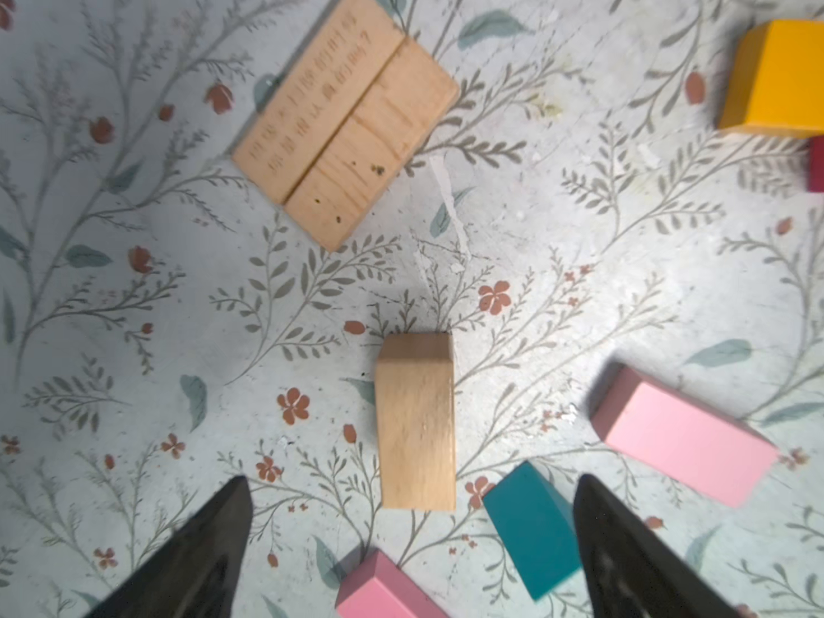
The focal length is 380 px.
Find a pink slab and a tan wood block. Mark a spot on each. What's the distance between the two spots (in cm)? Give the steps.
Pink slab: at (379, 593), depth ≈ 17.7 cm
Tan wood block: at (349, 51), depth ≈ 13.4 cm
Offset across the image ≈ 21.3 cm
Depth offset = 17.7 - 13.4 = 4.3 cm
Distance = √(offset across the image² + depth offset²) = √(21.3² + 4.3²) = 21.7 cm
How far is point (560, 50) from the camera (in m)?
0.141
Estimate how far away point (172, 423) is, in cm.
18.8
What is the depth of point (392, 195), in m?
0.157
